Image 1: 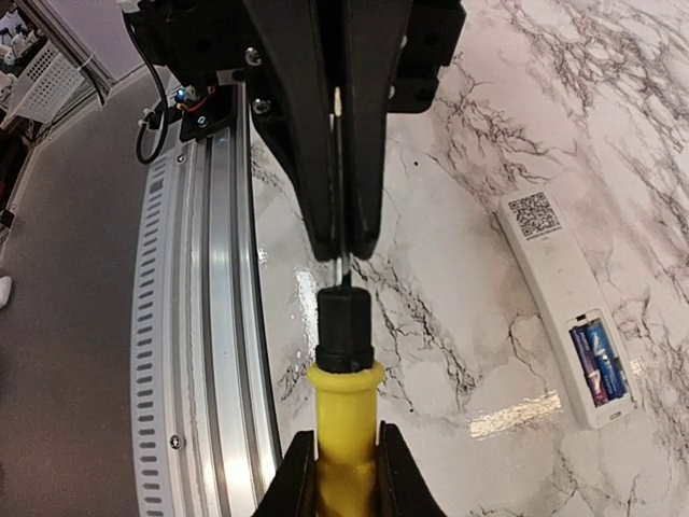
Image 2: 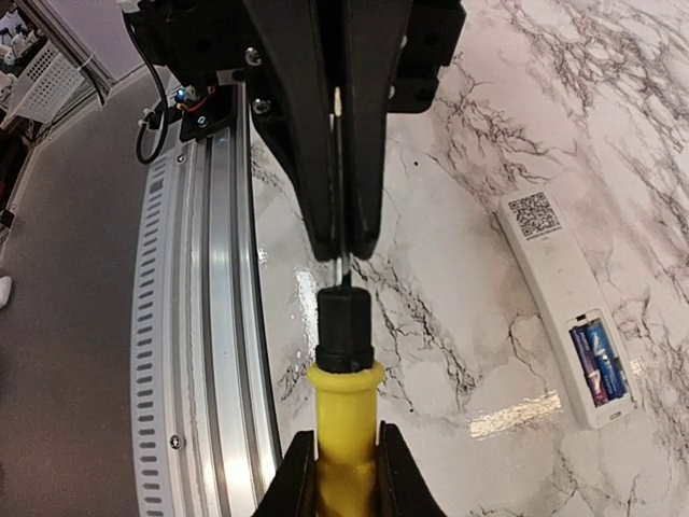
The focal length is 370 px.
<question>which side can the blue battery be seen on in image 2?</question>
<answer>Right</answer>
